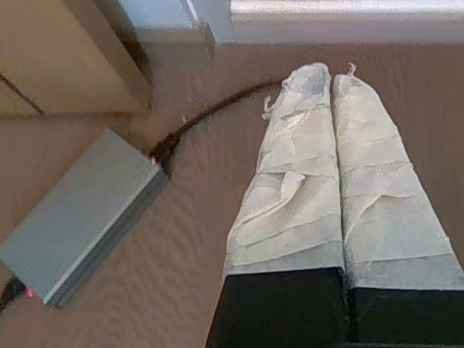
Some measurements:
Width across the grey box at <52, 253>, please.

107 millimeters

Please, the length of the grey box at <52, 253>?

205 millimeters

